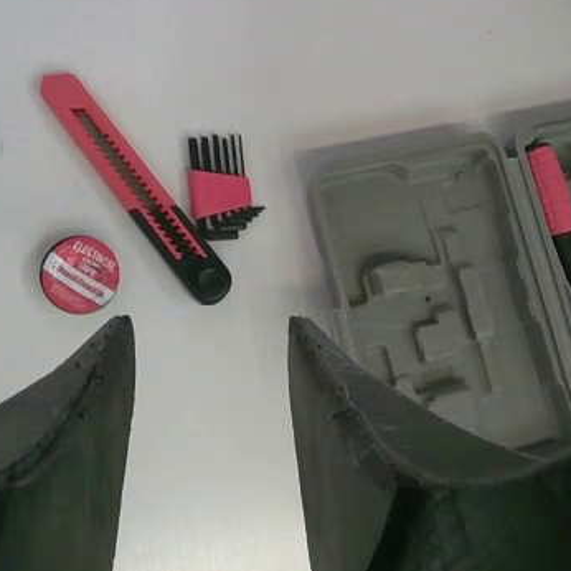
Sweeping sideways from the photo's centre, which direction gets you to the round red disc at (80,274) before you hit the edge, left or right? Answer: left
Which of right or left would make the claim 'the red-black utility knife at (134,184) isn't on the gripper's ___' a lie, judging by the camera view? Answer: left
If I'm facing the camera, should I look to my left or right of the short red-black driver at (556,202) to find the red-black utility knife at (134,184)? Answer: right
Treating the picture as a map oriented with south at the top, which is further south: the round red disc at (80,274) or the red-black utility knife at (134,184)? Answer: the red-black utility knife
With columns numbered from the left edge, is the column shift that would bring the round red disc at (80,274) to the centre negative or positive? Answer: positive
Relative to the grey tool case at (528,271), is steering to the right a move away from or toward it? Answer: toward
